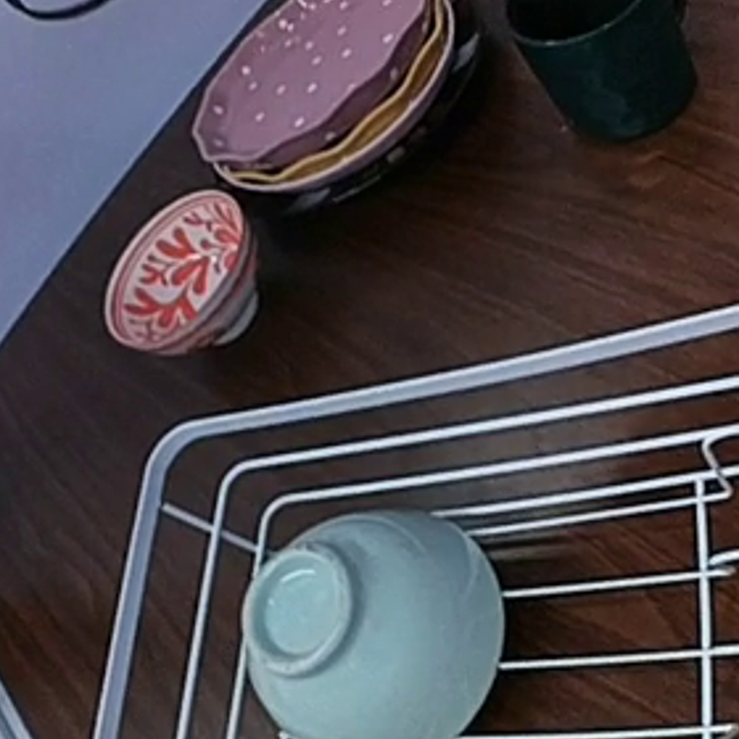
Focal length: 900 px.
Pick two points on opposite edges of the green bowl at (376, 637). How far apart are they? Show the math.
Physical span ≈ 10.4 cm
Edge pixels: (243, 658), (506, 629)
Apparent span = √((506 − 243)² + (658 − 629)²) = 265 px
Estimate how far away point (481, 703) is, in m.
0.329
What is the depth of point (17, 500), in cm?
62.7
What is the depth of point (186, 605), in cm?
48.5
